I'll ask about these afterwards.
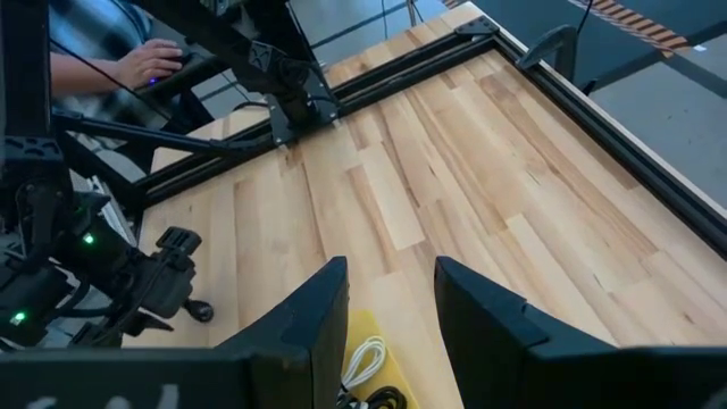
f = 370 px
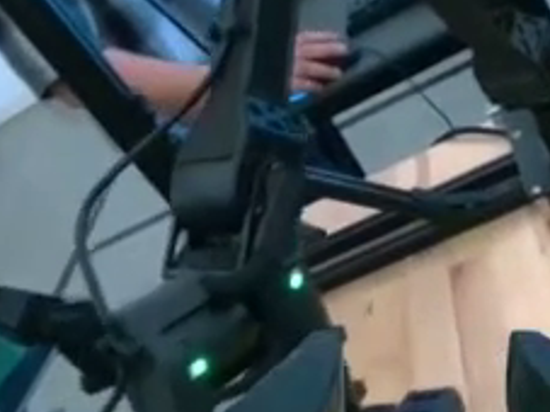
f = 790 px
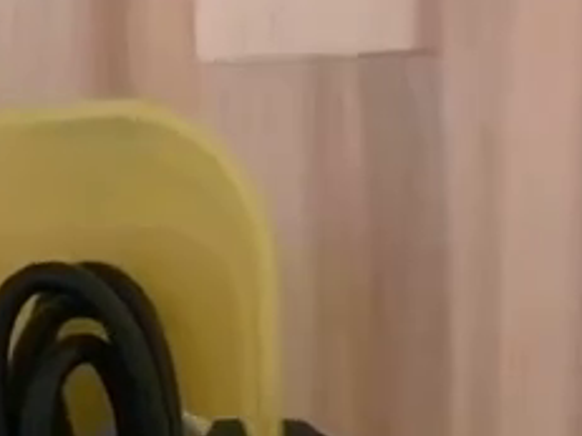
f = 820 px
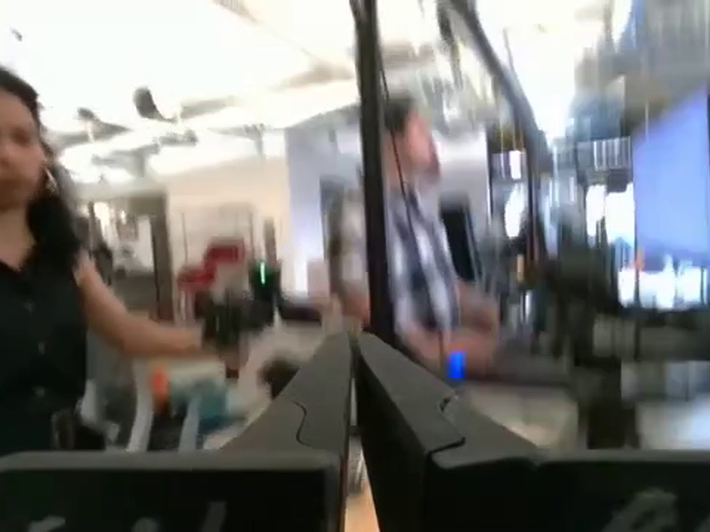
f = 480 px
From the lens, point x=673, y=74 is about 4.0 meters away.
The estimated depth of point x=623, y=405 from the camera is 0.8 meters.
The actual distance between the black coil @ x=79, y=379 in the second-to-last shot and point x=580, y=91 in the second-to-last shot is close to 0.1 meters.
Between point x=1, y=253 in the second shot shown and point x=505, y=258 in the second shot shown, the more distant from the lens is point x=1, y=253 in the second shot shown.
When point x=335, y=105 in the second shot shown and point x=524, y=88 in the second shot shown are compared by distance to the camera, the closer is point x=524, y=88 in the second shot shown.
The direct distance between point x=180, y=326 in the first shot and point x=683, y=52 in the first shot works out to 2.2 meters.
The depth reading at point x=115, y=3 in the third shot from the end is 1.2 meters.
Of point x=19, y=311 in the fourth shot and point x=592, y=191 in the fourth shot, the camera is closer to point x=19, y=311 in the fourth shot.
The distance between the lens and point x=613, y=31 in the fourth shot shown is 4.0 meters.
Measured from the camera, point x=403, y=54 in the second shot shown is 1.1 meters away.
